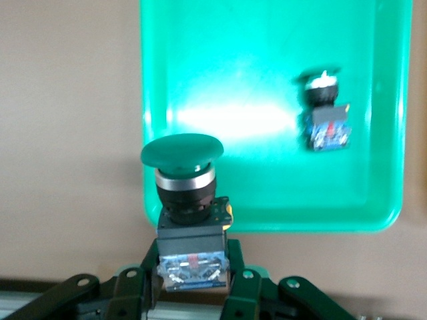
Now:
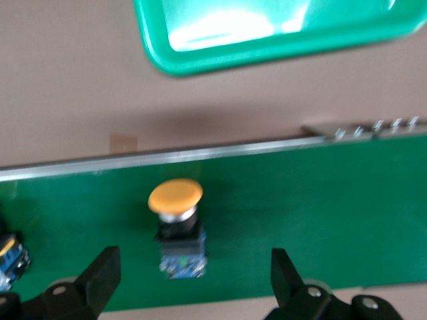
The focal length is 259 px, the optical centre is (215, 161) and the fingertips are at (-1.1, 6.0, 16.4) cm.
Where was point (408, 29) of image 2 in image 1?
[374, 228]
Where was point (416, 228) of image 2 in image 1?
out of view
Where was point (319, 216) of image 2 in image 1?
out of view
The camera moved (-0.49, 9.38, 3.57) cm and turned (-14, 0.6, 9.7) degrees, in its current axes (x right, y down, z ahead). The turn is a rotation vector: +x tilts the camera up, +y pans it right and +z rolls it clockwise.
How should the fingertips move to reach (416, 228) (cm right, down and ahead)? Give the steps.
Match in image 1: out of view, so can't triangulate
Estimated depth ≈ 22.9 cm
Right of the camera ≈ 18.0 cm
Down from the camera ≈ 6.0 cm
From the fingertips = (right, down, depth) - fingertips = (18.0, 6.0, 22.9) - (-1.1, 6.0, 16.4) = (19.1, 0.0, 6.5) cm
Would closing now pinch that exact spot? no
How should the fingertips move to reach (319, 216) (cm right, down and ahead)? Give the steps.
Match in image 1: out of view, so can't triangulate
Estimated depth ≈ 22.1 cm
Right of the camera = (x - centre x) * depth / focal length = (319 - 215) * 22.1 / 259 = 8.9 cm
Down from the camera = (y - centre y) * depth / focal length = (216 - 161) * 22.1 / 259 = 4.7 cm
From the fingertips = (right, down, depth) - fingertips = (8.9, 4.7, 22.1) - (-1.1, 6.0, 16.4) = (10.0, -1.3, 5.7) cm
Would closing now pinch that exact spot? no
